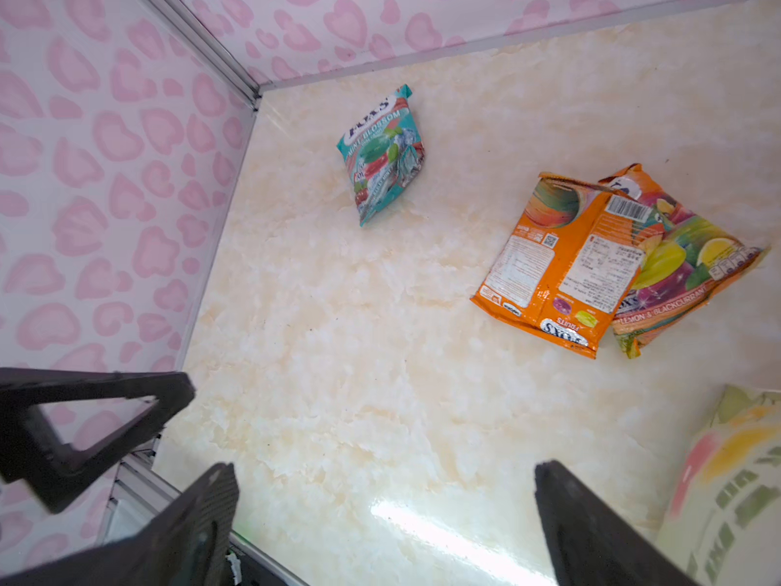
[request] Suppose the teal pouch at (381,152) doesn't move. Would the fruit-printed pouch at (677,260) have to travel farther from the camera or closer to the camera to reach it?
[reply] farther
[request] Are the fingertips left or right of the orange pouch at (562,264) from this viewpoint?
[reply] left
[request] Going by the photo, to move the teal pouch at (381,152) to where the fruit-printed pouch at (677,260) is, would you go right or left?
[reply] right
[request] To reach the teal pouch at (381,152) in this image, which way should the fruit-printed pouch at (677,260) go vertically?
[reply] up
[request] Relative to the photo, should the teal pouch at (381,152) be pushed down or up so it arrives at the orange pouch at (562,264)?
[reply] down
